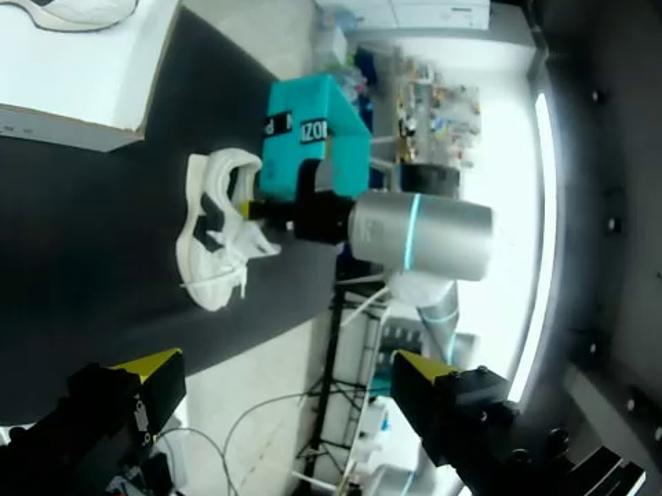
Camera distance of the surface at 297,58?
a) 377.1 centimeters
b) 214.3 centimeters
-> b
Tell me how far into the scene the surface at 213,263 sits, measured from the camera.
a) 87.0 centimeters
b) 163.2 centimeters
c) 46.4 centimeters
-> c
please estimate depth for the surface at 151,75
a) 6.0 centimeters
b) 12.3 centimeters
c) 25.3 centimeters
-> c
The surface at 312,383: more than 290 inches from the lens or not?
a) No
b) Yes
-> a
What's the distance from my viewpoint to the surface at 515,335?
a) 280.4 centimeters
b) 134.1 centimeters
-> a
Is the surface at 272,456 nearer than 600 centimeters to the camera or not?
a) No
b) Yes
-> b
